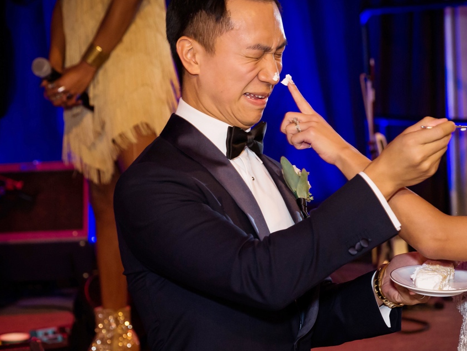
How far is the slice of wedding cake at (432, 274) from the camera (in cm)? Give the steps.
Edges: (411, 275), (454, 275)
Real size ≈ 9.5 cm
Apparent size = 454 - 411 = 43 px
Focal length ≈ 710 px
Depth = focal length · real size / apparent size = 710 · 9.5 / 43 = 156.9 cm
